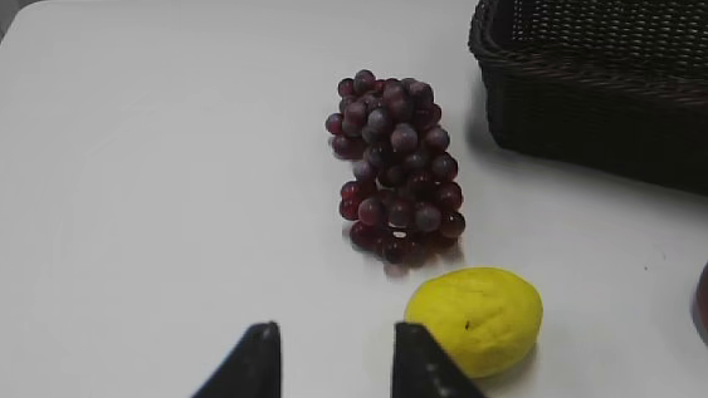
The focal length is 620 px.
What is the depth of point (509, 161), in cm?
48.1
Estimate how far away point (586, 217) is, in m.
0.438
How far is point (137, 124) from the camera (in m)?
0.526
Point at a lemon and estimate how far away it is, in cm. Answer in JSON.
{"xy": [478, 320], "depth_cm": 32.5}
